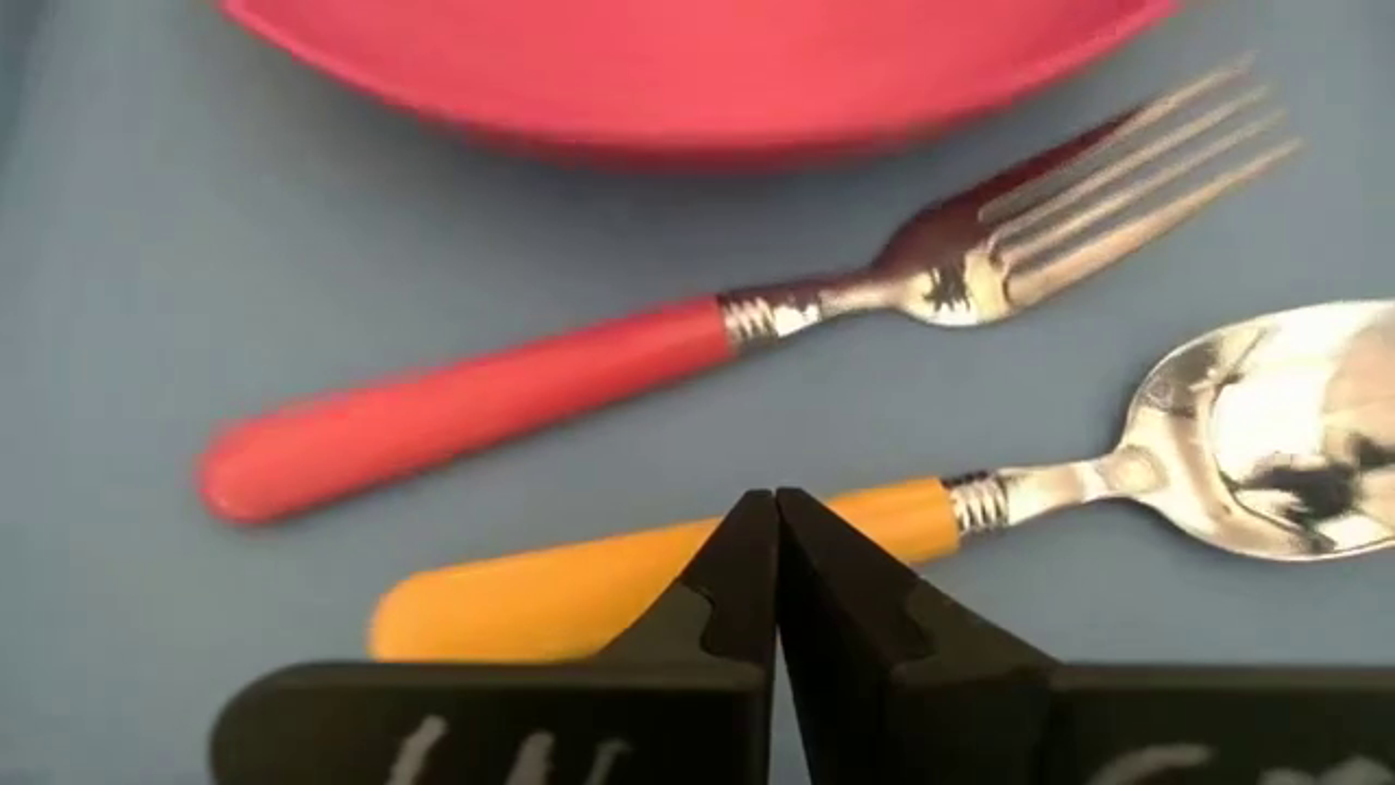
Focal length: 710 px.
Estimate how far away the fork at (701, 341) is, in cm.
13.7
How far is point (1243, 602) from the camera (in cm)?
11.7
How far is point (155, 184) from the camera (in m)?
0.15
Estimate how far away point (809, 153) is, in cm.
11.2
